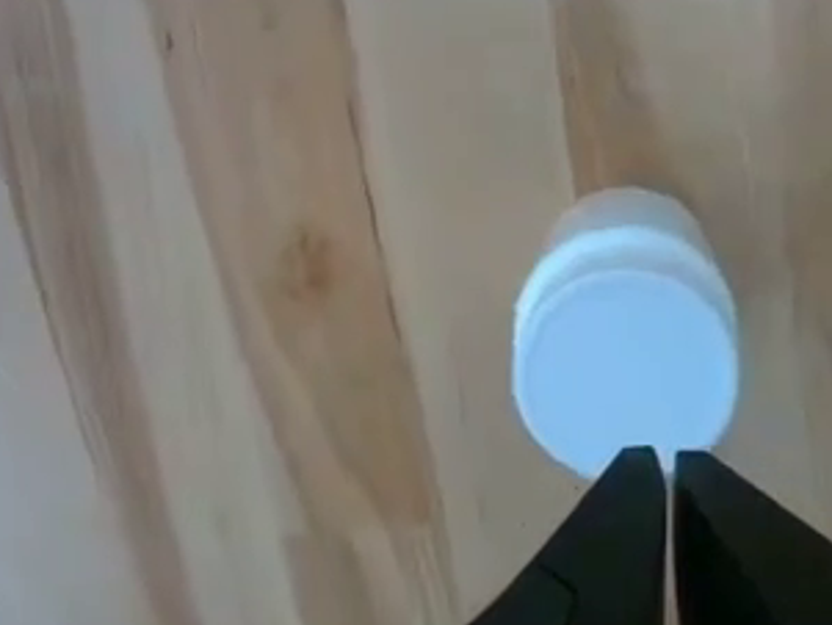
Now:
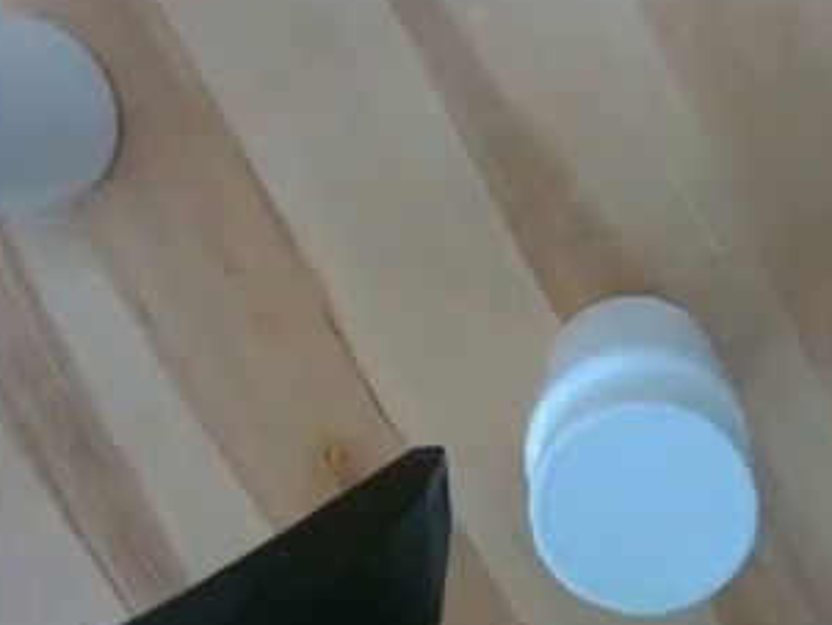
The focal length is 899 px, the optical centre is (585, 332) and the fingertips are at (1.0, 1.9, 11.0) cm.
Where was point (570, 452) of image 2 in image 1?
[577, 301]
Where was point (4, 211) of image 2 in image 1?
out of view
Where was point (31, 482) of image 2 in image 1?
out of view
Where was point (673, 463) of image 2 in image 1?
[670, 345]
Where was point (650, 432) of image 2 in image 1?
[661, 308]
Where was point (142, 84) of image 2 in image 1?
out of view
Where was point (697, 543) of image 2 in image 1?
[670, 421]
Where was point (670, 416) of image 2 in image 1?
[685, 299]
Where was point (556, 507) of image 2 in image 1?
[547, 349]
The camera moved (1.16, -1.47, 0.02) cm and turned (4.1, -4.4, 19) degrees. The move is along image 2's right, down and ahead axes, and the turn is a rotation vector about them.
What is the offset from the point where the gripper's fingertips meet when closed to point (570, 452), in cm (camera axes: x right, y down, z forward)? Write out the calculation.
Match in image 1: (577, 301)
Lens distortion: small
Corrected for the turn = (577, 301) rotated by (-4.1, 4.4, -19) degrees = (646, 357)
Shift in y = 357 - 452 = -95 px
Pixels from centre = 357 - 332 = 25 px
Depth = (focal length * move down - pixels from centre * move ahead) / shift = (899 * (-1.47) - 25 * 0.02) / (-95) = (-1321.53 - 0.5) / (-95) = -1322.03 / (-95) = 13.9 cm
Right of the camera = (x - centre x) * depth / focal length = (570 - 585) * 13.9 / 899 = -0.2 cm
Down from the camera = (y - centre y) * depth / focal length = (452 - 332) * 13.9 / 899 = 1.9 cm
From the fingertips = (right, down, depth) - fingertips = (-0.2, 1.9, 13.9) - (1.0, 1.9, 11.0) = (-1.2, 0.0, 2.9) cm
Between the fingers? no
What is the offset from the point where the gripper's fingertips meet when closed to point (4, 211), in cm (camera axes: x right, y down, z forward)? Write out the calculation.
Match in image 1: out of view, so can't triangulate
Depth by eye: about 17.5 cm
Right of the camera: about -11.5 cm
Down from the camera: about -2.4 cm
From the fingertips = (right, down, depth) - fingertips = (-11.5, -2.4, 17.5) - (1.0, 1.9, 11.0) = (-12.5, -4.3, 6.5) cm
Between the fingers? no
